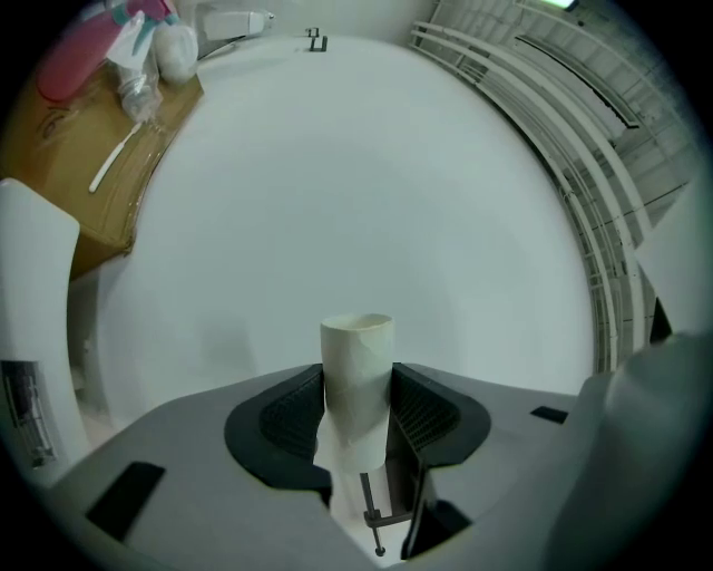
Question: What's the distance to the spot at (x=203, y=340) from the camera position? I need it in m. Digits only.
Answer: 0.168

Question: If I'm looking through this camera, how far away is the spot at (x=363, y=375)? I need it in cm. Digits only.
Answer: 9.2

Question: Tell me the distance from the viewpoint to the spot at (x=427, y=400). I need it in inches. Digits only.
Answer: 2.6

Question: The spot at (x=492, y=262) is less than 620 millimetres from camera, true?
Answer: yep

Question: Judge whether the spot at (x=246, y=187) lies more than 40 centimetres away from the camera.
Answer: nope

